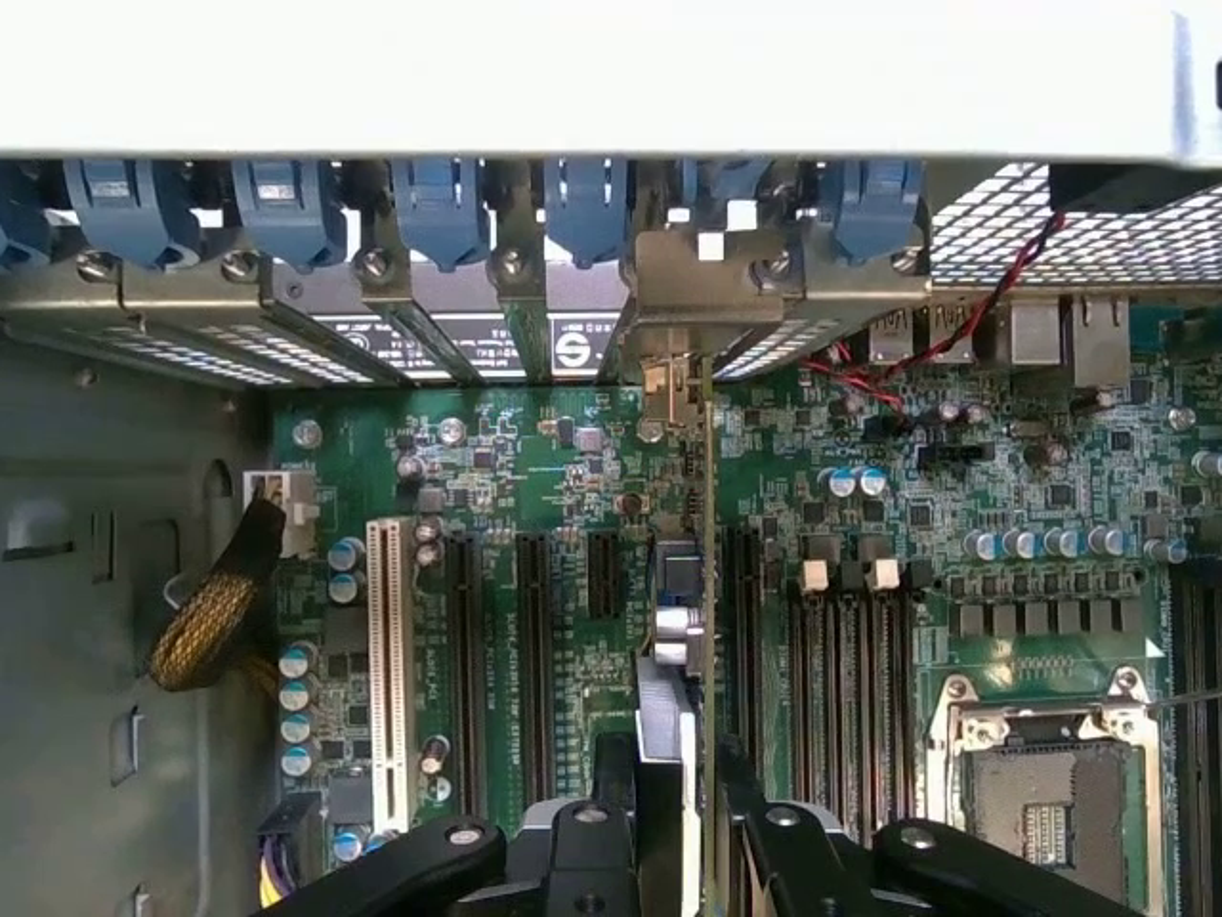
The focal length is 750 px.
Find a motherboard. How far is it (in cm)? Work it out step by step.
Location: (944, 572)
Endpoints: (279, 630), (1175, 630)
Apparent size = 1175 - 279 = 896 px
Physical size ≈ 27.6 cm
Depth = focal length * physical size / apparent size = 750 * 27.6 / 896 = 23.1 cm
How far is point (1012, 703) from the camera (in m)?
0.230
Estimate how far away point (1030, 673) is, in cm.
23.1
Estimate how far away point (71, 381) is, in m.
0.140
